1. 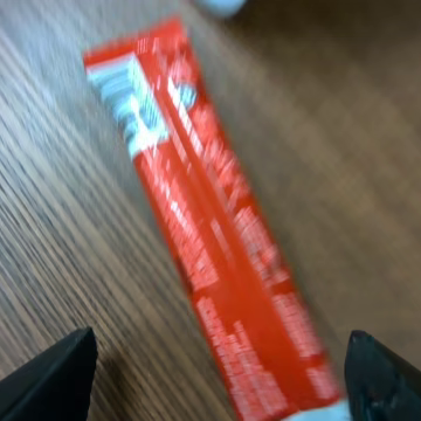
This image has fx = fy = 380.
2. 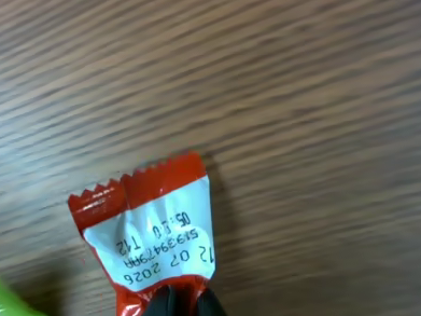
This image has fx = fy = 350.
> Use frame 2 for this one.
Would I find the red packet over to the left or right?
left
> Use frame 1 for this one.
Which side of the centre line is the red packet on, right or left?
left
